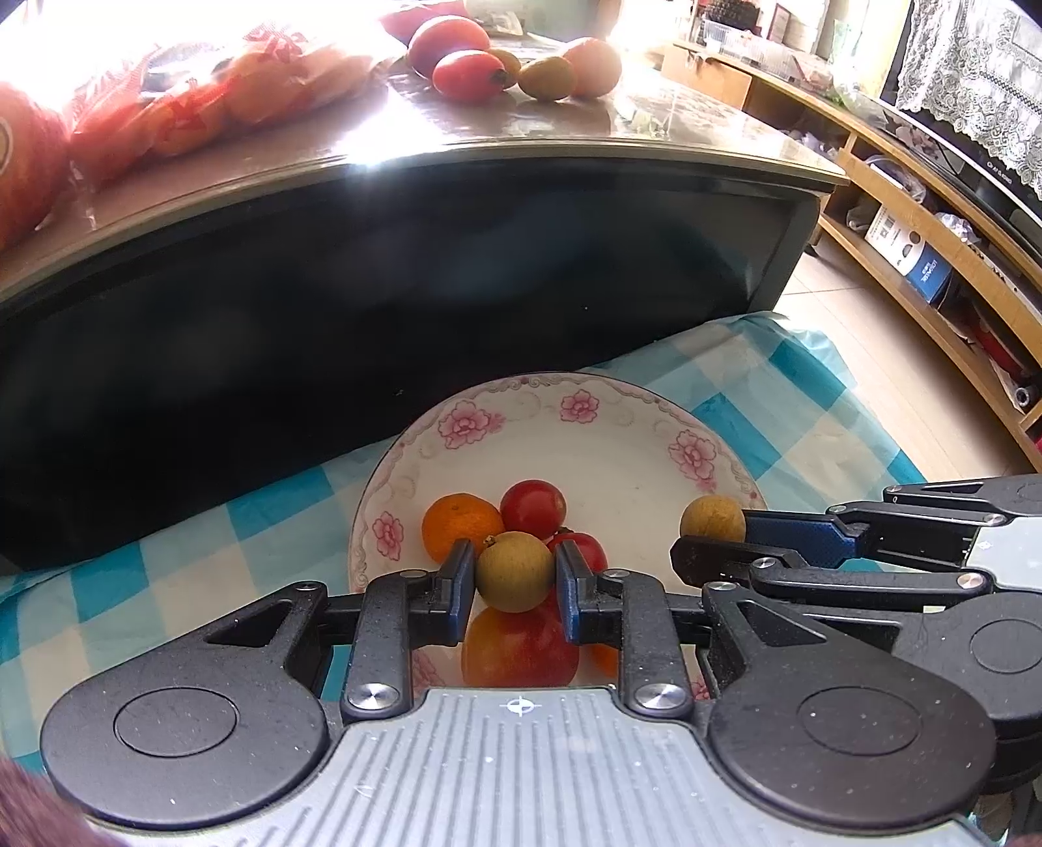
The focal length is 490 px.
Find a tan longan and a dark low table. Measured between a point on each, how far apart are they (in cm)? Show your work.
Tan longan: pixel (514, 571), depth ≈ 13.6 cm
Dark low table: pixel (455, 260), depth ≈ 18.5 cm
Difference across the image ≈ 11.3 cm
Depth difference = 18.5 - 13.6 = 4.9 cm
Total distance = sqrt(difference across the image^2 + depth difference^2) = sqrt(11.3^2 + 4.9^2) = 12.3 cm
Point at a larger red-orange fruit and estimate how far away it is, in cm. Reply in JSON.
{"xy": [517, 644], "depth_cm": 14.8}
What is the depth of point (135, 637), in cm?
16.1
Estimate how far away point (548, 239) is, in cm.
19.8
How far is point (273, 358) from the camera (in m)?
0.18
